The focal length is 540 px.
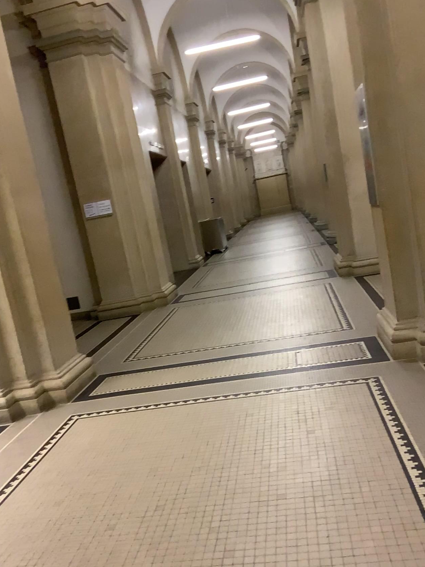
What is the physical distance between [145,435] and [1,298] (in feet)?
5.94

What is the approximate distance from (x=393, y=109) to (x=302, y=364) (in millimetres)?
2079

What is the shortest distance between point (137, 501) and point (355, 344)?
2.53 meters

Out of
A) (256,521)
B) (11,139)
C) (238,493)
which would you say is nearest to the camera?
(256,521)

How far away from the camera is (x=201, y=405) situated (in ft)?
13.1

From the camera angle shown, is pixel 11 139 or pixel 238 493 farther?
pixel 11 139

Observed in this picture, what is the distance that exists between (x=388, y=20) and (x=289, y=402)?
278 centimetres

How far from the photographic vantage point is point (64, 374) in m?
4.70

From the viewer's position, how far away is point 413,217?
12.9ft

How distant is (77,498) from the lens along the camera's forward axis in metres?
2.91

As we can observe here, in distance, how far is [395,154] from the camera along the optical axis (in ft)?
12.9

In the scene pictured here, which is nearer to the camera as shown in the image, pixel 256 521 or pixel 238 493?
pixel 256 521

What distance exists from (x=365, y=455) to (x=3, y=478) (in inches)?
86.1

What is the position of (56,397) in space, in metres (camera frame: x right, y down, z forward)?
(-1.36, 0.99, 4.64)

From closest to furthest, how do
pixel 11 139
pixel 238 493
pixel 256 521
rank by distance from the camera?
1. pixel 256 521
2. pixel 238 493
3. pixel 11 139

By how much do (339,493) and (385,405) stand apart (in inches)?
40.1

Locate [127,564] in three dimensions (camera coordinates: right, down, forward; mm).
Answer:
(-362, 1198, 2274)

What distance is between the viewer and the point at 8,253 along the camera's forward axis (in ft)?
14.8

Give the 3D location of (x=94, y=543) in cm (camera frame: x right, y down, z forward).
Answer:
(-54, 120, 246)

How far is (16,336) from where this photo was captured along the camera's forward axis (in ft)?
15.0

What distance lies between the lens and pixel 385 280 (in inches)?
169

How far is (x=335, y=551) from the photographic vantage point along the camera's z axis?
83.8 inches
